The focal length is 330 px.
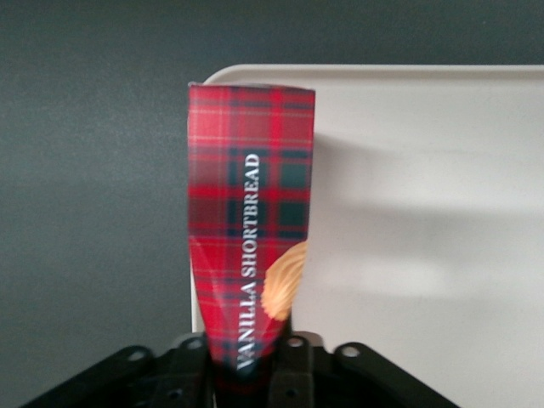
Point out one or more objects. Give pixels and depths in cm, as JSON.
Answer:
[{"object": "tartan-red cardboard cookie box", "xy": [251, 229], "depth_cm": 10.0}]

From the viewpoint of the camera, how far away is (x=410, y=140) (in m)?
0.208

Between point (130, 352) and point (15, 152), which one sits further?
point (15, 152)

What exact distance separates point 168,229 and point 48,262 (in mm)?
87

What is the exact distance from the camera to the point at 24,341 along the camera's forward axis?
0.756 ft

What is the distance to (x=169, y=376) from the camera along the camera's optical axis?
9.2 centimetres

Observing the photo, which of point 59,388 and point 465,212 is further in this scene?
point 465,212

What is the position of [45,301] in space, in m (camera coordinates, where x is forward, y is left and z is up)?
(0.227, 0.159, -0.064)

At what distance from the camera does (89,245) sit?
0.222 m

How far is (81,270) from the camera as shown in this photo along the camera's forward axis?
224 millimetres

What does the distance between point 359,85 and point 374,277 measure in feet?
0.407

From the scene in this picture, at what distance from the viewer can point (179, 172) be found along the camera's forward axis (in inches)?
8.52

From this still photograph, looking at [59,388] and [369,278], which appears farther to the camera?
[369,278]

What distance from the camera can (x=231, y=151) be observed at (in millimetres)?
99

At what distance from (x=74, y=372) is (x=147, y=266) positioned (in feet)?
0.315

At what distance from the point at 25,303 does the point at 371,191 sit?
248mm

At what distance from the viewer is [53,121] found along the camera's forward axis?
0.214 metres

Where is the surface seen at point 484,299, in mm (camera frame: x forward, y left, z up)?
(218, -140, -61)
